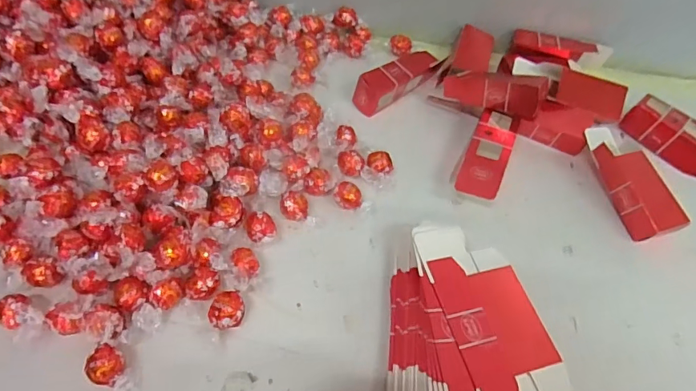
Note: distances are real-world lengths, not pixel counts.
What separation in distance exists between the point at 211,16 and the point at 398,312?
1.395 feet

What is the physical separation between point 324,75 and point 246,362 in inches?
14.85

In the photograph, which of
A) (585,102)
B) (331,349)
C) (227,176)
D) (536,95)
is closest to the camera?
(331,349)

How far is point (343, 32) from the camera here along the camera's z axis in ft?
2.076

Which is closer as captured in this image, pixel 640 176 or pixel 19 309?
pixel 19 309

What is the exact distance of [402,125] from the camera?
56.2 centimetres

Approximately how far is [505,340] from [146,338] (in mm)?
303

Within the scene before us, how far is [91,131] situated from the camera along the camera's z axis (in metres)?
0.438

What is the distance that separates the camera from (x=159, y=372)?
37.7 centimetres

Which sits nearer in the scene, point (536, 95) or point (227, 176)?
point (227, 176)

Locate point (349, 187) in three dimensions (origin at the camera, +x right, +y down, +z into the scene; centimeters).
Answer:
(0.1, -0.9, 46.9)

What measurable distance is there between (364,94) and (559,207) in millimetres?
259

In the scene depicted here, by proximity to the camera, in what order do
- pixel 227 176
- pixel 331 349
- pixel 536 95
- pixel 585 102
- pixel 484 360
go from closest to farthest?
pixel 484 360
pixel 331 349
pixel 227 176
pixel 536 95
pixel 585 102

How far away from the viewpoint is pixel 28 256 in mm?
405

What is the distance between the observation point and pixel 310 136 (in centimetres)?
49.5

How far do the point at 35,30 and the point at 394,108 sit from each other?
0.415m

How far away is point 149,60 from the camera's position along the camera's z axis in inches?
20.31

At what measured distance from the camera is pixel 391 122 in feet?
1.848

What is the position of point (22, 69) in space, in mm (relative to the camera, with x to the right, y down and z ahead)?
(-345, -134, 478)

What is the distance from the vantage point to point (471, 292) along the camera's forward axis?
38.9cm

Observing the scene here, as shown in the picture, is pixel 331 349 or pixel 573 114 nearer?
pixel 331 349

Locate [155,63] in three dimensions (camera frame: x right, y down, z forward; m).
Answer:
(-0.222, -0.153, 0.523)

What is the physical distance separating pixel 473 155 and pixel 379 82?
0.141m
